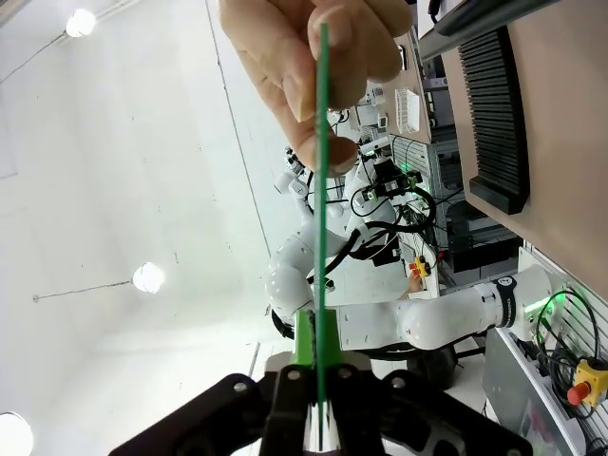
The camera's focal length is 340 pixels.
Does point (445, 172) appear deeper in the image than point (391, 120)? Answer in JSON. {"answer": false}
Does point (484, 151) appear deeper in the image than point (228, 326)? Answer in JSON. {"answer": false}
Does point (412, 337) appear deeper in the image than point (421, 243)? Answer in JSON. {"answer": false}
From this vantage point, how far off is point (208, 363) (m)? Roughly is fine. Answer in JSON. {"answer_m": 4.1}
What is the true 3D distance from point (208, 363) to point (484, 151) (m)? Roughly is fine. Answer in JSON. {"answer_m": 4.2}
